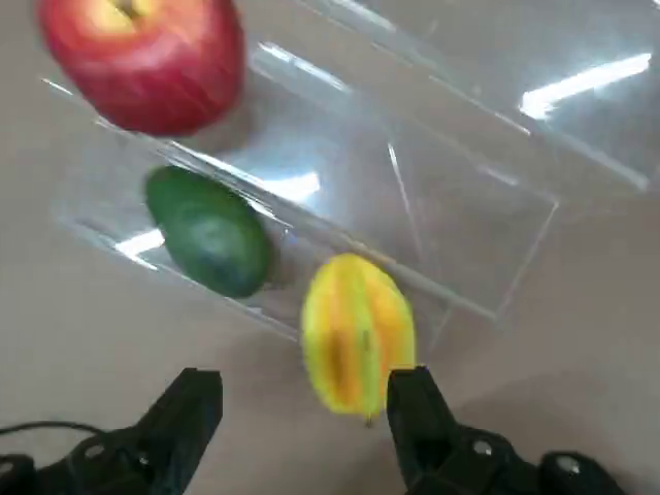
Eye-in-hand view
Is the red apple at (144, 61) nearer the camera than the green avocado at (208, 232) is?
yep
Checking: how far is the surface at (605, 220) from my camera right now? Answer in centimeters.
approx. 33.4 centimeters
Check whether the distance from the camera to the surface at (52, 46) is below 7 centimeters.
nope
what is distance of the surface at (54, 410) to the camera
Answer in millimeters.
approx. 310 millimeters
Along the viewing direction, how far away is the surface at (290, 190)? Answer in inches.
approx. 12.3 inches
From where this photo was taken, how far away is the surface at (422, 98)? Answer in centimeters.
approx. 31.5 centimeters
